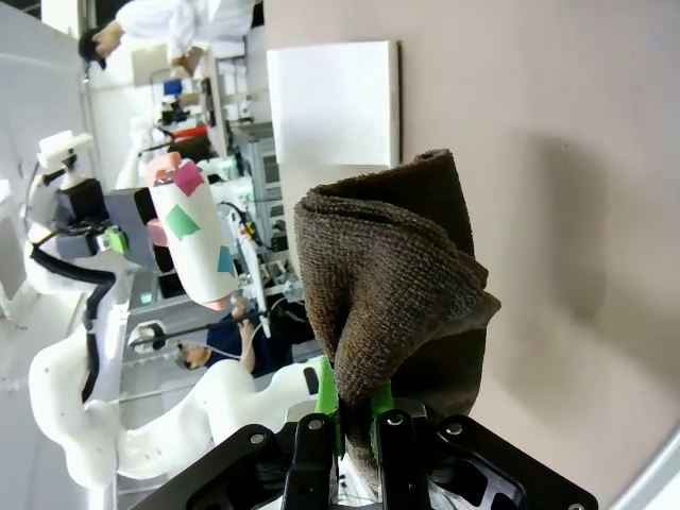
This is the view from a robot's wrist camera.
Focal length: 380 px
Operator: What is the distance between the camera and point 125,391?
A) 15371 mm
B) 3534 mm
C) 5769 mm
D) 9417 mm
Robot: B) 3534 mm
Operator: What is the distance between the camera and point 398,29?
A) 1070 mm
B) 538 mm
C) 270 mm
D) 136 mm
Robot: C) 270 mm
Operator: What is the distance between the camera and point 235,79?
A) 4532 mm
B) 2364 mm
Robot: A) 4532 mm
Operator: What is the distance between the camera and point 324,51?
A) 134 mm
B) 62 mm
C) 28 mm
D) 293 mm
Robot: D) 293 mm
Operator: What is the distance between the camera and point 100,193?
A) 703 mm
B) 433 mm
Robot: B) 433 mm
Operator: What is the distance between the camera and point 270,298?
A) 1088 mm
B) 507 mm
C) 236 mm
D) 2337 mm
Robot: D) 2337 mm
